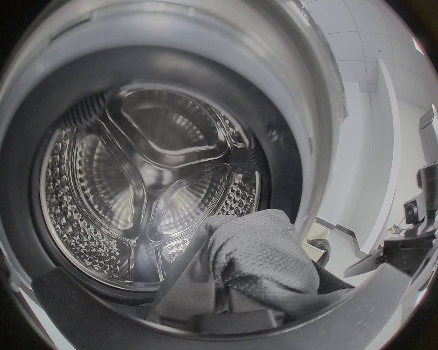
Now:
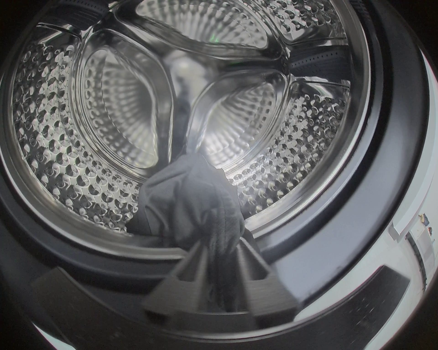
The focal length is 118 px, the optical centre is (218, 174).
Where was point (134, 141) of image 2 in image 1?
[115, 210]
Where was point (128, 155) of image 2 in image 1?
[109, 218]
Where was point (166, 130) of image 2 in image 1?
[140, 209]
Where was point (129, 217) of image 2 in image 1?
[113, 268]
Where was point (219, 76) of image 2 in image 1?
[177, 176]
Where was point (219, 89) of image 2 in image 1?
[177, 184]
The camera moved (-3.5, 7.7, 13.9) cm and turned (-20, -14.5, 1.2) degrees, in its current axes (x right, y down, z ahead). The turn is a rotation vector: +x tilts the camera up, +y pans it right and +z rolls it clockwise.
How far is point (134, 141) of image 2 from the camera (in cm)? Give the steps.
Same point in image 1: (115, 210)
Lens distortion: too large to triangulate
Depth by eye ≈ 22.7 cm
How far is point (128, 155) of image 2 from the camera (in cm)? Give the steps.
Same point in image 1: (109, 218)
Lens distortion: too large to triangulate
Depth by eye ≈ 23.3 cm
